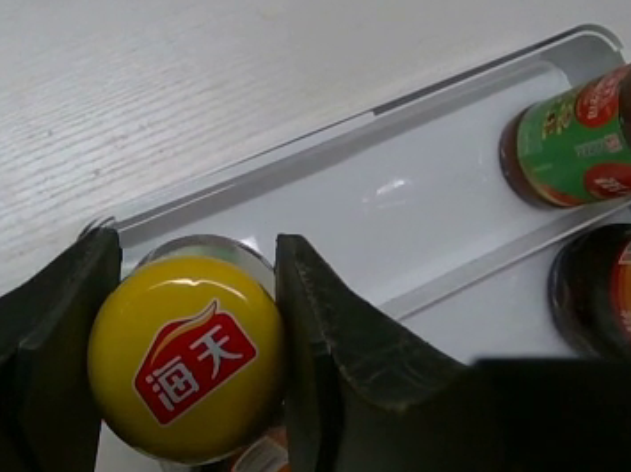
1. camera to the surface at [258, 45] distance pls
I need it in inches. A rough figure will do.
around 13 in
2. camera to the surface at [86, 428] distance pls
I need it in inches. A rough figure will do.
around 5 in
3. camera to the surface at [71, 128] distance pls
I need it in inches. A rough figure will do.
around 12 in
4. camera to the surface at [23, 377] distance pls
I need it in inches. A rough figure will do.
around 3 in
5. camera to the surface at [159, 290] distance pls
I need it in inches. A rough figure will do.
around 4 in
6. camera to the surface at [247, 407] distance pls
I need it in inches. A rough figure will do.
around 4 in
